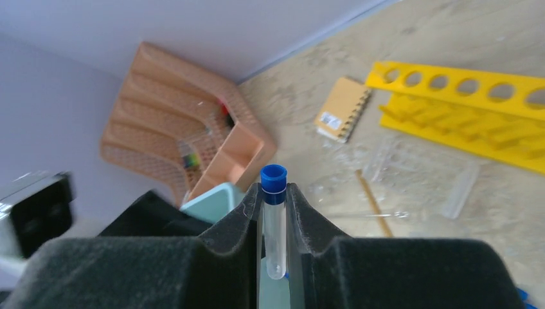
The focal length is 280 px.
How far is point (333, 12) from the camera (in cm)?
56.9
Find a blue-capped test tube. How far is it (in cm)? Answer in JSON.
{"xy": [273, 172], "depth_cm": 13.8}
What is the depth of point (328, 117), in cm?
53.6
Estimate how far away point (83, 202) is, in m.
0.750
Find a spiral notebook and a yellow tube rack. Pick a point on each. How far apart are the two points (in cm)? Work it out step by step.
Spiral notebook: at (339, 114), depth ≈ 51.8 cm
Yellow tube rack: at (489, 125), depth ≈ 34.4 cm
Gap in the image plane ≈ 15.5 cm
Depth gap = 51.8 - 34.4 = 17.4 cm
Distance = √(gap in the image plane² + depth gap²) = √(15.5² + 17.4²) = 23.3 cm
